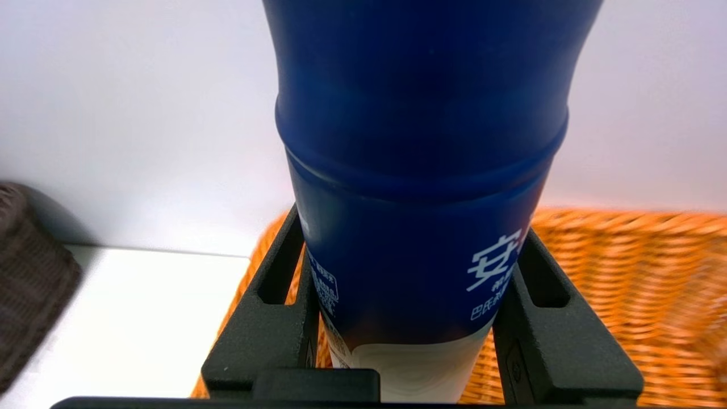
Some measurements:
Compared to point (414, 49), how much farther from the lens is point (443, 358)?
Answer: 4.1 cm.
Compared to point (438, 357), how much farther from the lens is point (701, 216)?
Answer: 11.5 cm.
Compared to point (426, 94), how much farther from the lens is point (115, 229)?
Answer: 31.0 cm.
Are the camera and point (652, 391) less than 9 cm apart? Return a boolean.
Answer: False
Checking: how far is point (443, 358) from point (414, 49)?
Answer: 6.7 cm.
